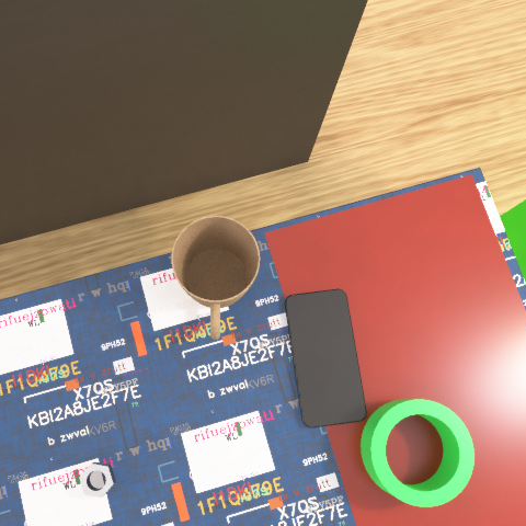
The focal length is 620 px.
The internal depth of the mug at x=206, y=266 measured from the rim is 10 cm.
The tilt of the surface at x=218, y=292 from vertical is 90°.
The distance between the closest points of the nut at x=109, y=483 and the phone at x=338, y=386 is 21 cm.
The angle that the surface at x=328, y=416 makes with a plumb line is 90°.
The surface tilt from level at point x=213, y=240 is 84°.
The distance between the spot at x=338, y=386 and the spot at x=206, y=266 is 20 cm.
